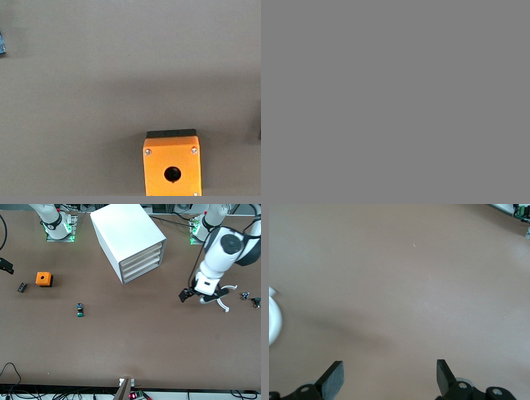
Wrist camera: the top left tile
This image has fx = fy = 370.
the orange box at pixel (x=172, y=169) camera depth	48.6 cm.
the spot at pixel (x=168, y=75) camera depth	50.2 cm.
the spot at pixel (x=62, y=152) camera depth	54.9 cm.
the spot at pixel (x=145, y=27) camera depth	48.9 cm.
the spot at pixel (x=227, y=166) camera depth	52.7 cm.
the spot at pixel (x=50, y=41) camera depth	50.9 cm.
